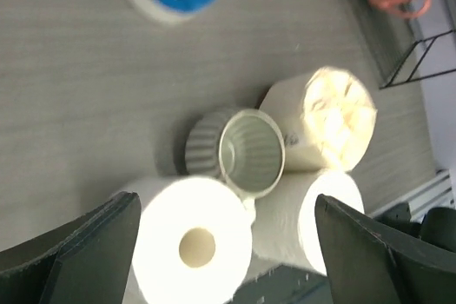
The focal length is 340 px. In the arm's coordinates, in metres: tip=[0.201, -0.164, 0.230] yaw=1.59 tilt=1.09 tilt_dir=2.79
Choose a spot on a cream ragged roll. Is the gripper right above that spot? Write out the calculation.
Cream ragged roll: pixel (323, 110)
Spot straight below the gripper: (96, 193)
Gap right in the picture ≈ 0.184 m
Gap up in the picture ≈ 0.081 m
Picture right, in the arm's axes = (cos(yaw), sin(yaw)) = (cos(1.59), sin(1.59)) = (-0.019, 1.000)
Picture up, in the arm's axes = (-sin(yaw), cos(yaw)) = (-1.000, -0.019)
Move = gap right × picture right + gap up × picture up = 0.184 × (-0.019, 1.000) + 0.081 × (-1.000, -0.019) = (-0.084, 0.182) m
Target = tip + move = (0.201, -0.164) + (-0.084, 0.182) = (0.117, 0.018) m
Distance to move = √((-0.084)² + 0.182²) = 0.200 m
Lined up (within 0.02 m)? 0.200 ≥ 0.02, so no
